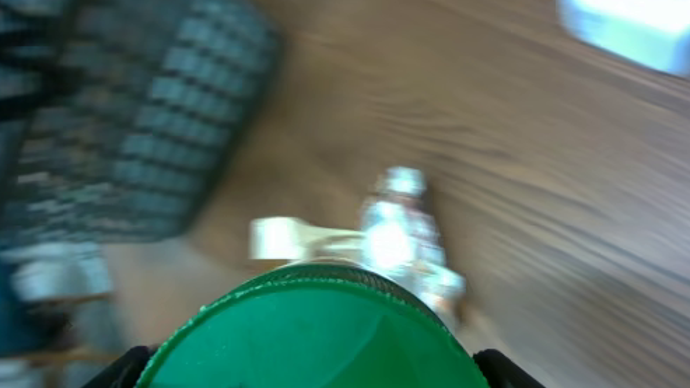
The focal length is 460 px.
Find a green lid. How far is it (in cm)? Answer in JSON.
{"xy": [314, 370], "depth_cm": 7.3}
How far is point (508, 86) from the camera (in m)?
0.400
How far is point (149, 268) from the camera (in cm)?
72.2
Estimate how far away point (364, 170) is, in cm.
48.3
